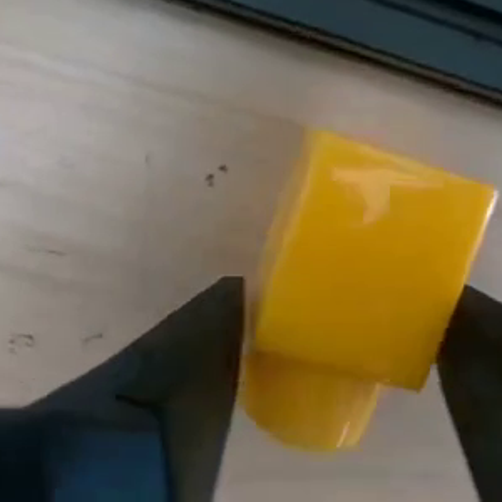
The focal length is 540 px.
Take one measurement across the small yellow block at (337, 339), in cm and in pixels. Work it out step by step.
Real size ~ 5.8 cm
Edges: (299, 447), (404, 158)
Size in the image = sqrt((404 - 299)**2 + (447 - 158)**2) = 307 px
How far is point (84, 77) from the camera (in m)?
0.114
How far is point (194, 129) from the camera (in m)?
0.117
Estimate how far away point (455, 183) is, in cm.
8.9
